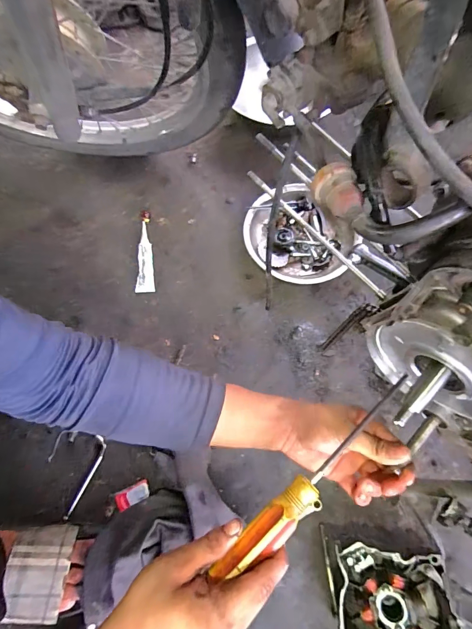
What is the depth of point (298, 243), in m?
0.626
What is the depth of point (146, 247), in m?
0.659
